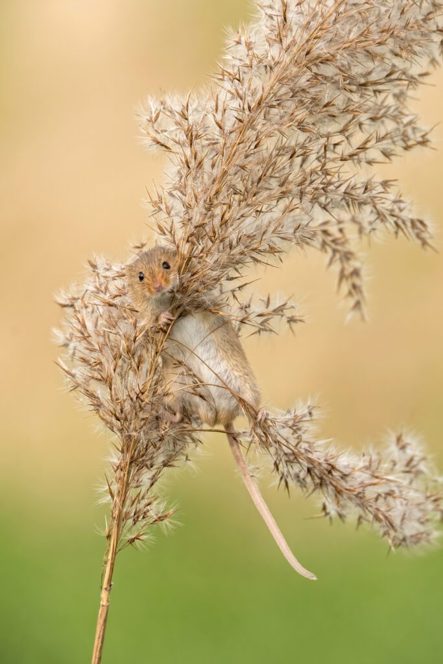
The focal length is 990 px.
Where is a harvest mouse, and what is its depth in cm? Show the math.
Position in the image: (200, 364)
Endpoints: (144, 253), (309, 577)
Size in pixels = sqrt((309 - 144)**2 + (577 - 253)**2) = 364 px
Physical size ~ 11.0 cm
Distance from the camera = focal length * physical size / size in pixels = 990 * 11.0 / 364 = 29.9 cm
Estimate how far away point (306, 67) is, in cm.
27.1
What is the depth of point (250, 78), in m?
0.27
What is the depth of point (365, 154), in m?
0.29
